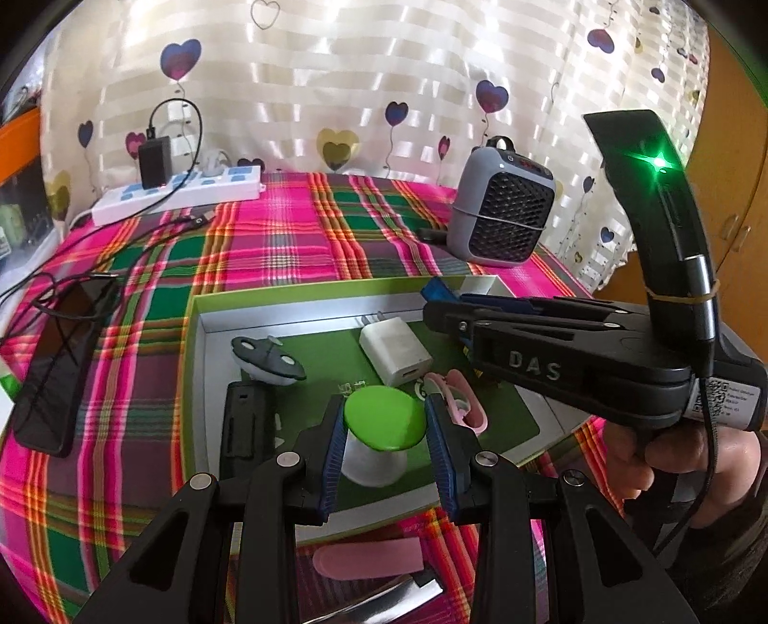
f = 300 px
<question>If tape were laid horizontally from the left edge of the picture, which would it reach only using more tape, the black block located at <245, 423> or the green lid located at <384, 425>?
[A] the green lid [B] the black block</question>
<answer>[A]</answer>
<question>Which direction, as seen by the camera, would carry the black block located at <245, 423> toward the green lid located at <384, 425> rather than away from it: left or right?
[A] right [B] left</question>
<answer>[A]</answer>
